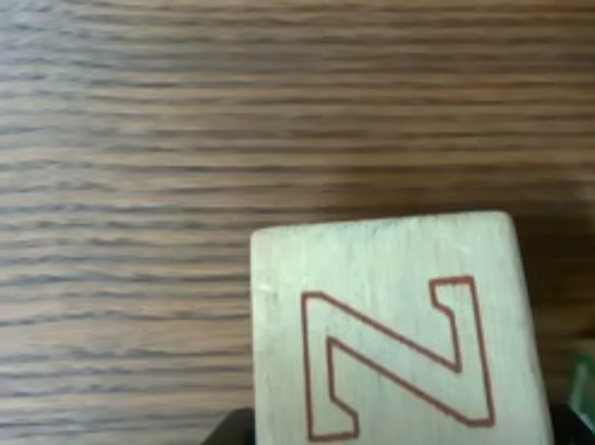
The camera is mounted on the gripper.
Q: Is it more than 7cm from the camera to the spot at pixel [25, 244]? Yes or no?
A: Yes.
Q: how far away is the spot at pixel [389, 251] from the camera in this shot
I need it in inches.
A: About 3.2in.
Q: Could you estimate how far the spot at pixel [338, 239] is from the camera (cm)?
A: About 8.3cm.
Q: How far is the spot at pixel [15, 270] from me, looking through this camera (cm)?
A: About 12.1cm.
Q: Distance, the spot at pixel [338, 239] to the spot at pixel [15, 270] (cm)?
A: About 5.9cm.
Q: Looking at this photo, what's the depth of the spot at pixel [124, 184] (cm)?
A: About 11.7cm.
